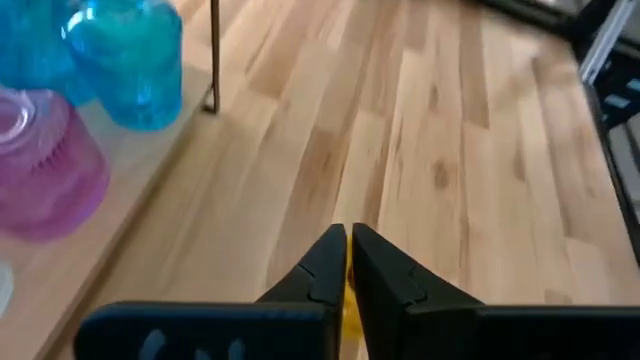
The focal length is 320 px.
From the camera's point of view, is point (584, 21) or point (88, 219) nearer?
point (88, 219)

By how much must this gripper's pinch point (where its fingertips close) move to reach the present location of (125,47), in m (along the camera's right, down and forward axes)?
(-0.125, -0.098, 0.077)

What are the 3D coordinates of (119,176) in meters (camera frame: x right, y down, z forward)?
(-0.145, -0.005, 0.230)

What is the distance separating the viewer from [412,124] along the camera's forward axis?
39.1cm

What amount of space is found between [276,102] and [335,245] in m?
0.30

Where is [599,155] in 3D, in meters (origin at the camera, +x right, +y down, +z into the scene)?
(0.390, -0.039, 0.450)

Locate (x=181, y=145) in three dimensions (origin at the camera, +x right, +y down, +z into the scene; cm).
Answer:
(-13.2, -3.5, 30.4)

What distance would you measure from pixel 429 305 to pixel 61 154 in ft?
0.64

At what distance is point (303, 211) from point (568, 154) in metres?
0.38

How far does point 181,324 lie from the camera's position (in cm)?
3.5

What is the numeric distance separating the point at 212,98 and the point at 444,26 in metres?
0.39

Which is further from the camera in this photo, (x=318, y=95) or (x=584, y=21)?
(x=584, y=21)

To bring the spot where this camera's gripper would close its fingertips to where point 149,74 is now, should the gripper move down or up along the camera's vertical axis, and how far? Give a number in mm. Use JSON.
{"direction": "up", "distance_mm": 88}

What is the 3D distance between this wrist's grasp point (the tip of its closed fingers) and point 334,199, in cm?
20.6

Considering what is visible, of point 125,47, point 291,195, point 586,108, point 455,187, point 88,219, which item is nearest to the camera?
point 125,47

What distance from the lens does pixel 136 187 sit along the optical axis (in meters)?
0.23

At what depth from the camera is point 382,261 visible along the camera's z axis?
0.08 m

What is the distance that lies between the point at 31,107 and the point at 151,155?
0.09m

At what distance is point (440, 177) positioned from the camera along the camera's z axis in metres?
0.36

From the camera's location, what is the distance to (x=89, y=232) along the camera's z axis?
0.21 meters

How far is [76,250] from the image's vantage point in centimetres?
20.1

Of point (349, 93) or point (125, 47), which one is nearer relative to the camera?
point (125, 47)

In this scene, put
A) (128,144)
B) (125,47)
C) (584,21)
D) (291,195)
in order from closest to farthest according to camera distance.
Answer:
1. (125,47)
2. (128,144)
3. (291,195)
4. (584,21)

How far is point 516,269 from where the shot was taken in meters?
0.33

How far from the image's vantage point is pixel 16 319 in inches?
7.00

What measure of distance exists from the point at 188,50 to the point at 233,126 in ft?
0.38

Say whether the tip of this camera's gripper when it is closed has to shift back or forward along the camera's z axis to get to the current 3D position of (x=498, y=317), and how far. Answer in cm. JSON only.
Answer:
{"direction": "back", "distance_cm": 7.4}
